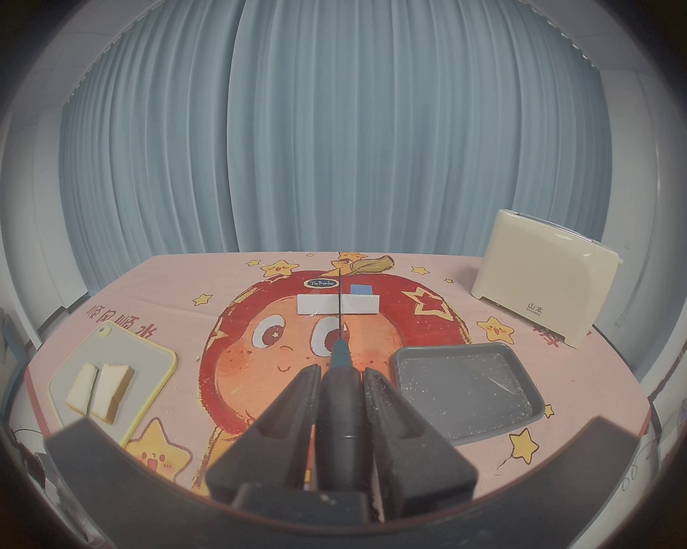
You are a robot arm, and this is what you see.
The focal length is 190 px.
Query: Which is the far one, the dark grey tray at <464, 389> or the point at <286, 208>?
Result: The point at <286, 208>.
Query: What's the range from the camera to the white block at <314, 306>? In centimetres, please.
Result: 26.0 centimetres.
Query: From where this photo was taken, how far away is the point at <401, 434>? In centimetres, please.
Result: 4.7 centimetres.
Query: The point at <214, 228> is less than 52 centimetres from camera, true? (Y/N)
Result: N.
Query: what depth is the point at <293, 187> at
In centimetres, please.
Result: 88.9 centimetres.
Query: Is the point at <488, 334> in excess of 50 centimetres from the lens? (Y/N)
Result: N.
